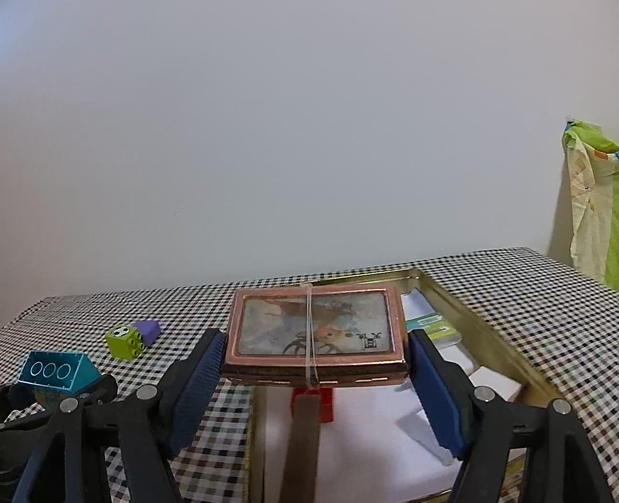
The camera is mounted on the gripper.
<question>How far is the copper-framed picture box at x=314, y=329 from where the picture was taken? Roughly is fine.</question>
<answer>around 5 inches</answer>
<question>How far is the gold tin tray at x=482, y=339 from the copper-framed picture box at x=314, y=329? Roughly is fine.</question>
<answer>around 7 inches</answer>
<question>How far is the surface at x=220, y=270 away from the surface at x=85, y=379? Roughly is fine.</question>
<answer>around 15 inches</answer>
<question>From where the camera stands, is the surface at x=262, y=379 or the gold tin tray at x=482, y=339 closer?</question>
<answer>the surface at x=262, y=379</answer>
<question>Which of the two, the surface at x=221, y=121 or the surface at x=220, y=270, is further from the camera?</question>
<answer>the surface at x=220, y=270</answer>
<question>What's the depth of the surface at x=85, y=379 in this frame? Roughly is fine.</question>
<answer>around 7 inches</answer>
<question>From where this photo was taken, how far away is the surface at x=322, y=262? Roughly is fine.</question>
<answer>around 21 inches</answer>
